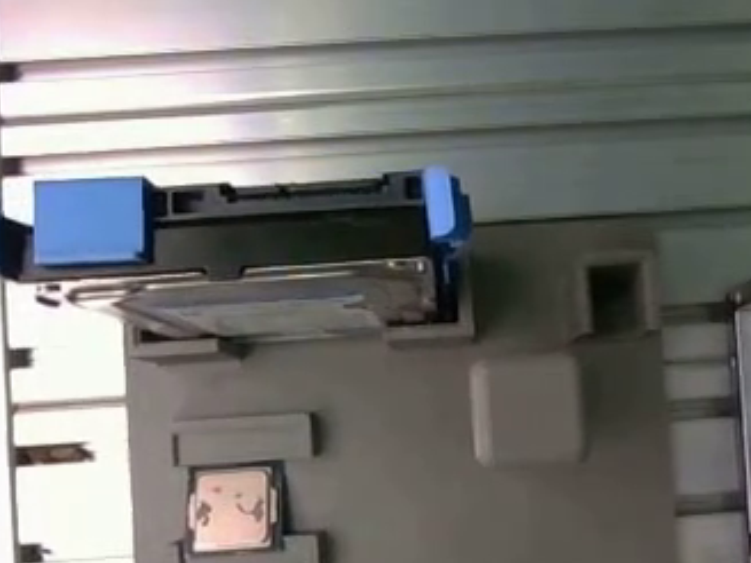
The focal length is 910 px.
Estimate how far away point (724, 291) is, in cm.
38.2
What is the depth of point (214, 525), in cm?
35.1
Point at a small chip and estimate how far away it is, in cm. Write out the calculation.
Position in the image: (232, 504)
Edge pixels: (187, 514), (279, 506)
Size in the image = √((279 - 187)² + (514 - 506)²) = 92 px
Physical size ≈ 3.5 cm
Distance from the camera = focal length × physical size / size in the image = 910 × 3.5 / 92 = 34.6 cm
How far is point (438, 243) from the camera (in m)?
0.222
